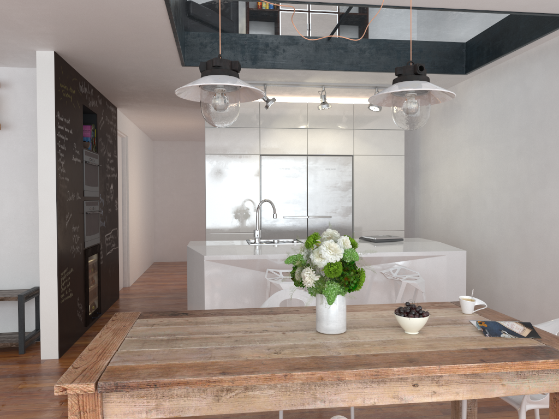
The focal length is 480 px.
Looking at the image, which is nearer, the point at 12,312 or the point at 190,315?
the point at 190,315

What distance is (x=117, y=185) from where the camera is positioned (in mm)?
6350

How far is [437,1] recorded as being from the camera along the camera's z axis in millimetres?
2958

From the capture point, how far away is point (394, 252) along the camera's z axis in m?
3.90

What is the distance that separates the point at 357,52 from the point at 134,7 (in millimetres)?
2232

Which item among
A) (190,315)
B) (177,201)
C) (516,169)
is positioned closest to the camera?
(190,315)

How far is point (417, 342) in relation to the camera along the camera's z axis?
1.92m

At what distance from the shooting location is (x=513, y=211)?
13.6 ft

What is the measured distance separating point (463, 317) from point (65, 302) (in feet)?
10.7

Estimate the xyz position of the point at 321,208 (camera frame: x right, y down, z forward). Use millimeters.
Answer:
(505, -10, 5783)

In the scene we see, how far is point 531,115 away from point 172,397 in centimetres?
360

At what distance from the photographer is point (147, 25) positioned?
3348 mm

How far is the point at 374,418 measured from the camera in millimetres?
2869

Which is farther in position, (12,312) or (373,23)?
(12,312)

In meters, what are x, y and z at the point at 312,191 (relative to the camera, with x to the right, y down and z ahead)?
(0.39, -0.22, 5.76)

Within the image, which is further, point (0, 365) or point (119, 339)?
point (0, 365)

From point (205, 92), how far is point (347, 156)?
13.2 feet

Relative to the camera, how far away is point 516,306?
412cm

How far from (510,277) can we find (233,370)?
3.37 metres

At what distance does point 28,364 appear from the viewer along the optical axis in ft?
12.6

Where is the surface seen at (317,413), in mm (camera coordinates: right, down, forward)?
(234, 1240, 2944)

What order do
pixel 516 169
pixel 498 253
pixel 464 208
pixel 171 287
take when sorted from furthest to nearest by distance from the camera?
pixel 171 287 → pixel 464 208 → pixel 498 253 → pixel 516 169

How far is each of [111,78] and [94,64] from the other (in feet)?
1.73
